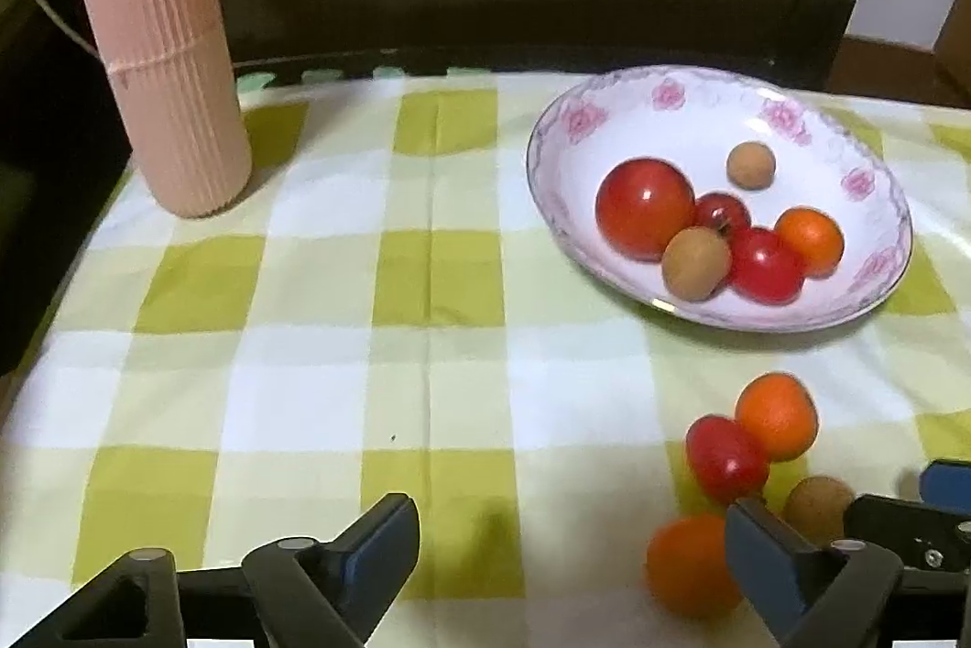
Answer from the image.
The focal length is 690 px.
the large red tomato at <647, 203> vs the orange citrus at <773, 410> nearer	The orange citrus.
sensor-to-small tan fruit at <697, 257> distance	11 in.
